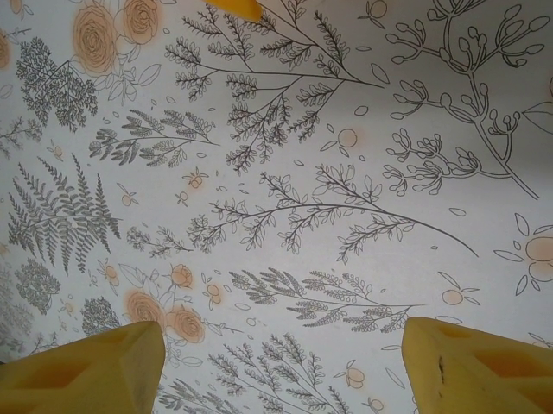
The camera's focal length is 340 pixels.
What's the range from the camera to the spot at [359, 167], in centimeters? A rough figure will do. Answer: 16
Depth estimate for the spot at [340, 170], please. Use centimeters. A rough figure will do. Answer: 16
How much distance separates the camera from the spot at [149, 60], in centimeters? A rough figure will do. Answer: 20
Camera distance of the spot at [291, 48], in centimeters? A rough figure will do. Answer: 16
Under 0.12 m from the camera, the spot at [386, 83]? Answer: No
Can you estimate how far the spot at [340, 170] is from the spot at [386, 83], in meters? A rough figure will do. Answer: 0.04
